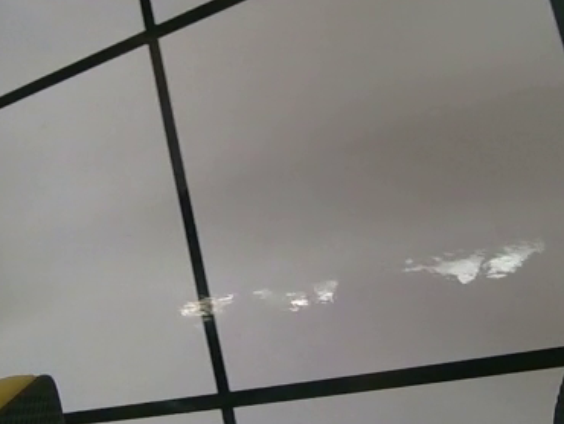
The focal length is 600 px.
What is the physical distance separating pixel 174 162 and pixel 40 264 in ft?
0.190

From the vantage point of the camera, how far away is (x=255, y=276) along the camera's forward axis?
153mm

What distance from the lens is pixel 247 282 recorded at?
15.4 cm

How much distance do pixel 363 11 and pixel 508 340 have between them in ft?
0.264

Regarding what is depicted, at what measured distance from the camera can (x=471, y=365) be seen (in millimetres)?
130

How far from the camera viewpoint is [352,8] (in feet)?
0.460

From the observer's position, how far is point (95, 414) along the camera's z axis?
0.177 meters

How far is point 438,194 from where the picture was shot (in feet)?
0.435

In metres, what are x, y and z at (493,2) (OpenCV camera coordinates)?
(0.046, -0.045, 0.126)

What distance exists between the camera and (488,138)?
0.418 ft

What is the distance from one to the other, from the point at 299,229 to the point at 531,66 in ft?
0.210

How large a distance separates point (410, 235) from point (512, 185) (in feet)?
0.081

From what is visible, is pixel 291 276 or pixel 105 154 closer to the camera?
pixel 291 276

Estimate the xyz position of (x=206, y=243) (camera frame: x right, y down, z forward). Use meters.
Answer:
(-0.020, 0.008, 0.159)

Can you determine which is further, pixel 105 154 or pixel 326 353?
pixel 105 154

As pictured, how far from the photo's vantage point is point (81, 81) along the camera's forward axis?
0.177 meters

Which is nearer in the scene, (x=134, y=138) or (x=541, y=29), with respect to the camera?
(x=541, y=29)

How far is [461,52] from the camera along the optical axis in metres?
0.130

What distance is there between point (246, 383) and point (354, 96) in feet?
0.251

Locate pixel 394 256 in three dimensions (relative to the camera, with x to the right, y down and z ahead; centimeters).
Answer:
(2.6, 1.0, 13.7)

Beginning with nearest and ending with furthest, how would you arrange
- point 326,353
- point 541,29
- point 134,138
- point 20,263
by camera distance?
point 541,29, point 326,353, point 134,138, point 20,263

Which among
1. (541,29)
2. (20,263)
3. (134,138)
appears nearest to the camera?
(541,29)

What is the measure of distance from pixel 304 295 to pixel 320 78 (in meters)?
0.053
